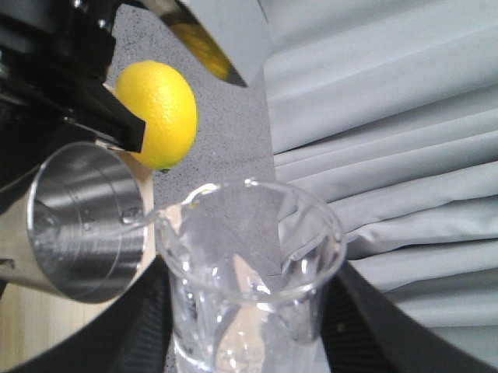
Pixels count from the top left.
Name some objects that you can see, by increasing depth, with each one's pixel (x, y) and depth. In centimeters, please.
- stainless steel cup: [64, 235], 12.2 cm
- wooden board: [32, 322], 22.0 cm
- yellow lemon: [155, 92], 27.9 cm
- gray curtain: [386, 112], 59.8 cm

